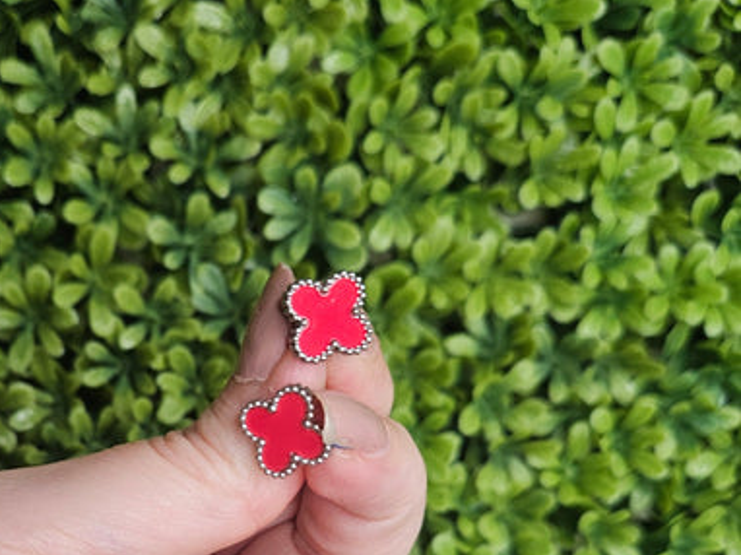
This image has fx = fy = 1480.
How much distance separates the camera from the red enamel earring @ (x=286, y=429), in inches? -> 7.3 in
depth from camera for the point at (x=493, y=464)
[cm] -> 25.0 cm
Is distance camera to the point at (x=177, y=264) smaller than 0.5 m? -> yes
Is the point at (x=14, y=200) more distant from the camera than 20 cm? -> yes
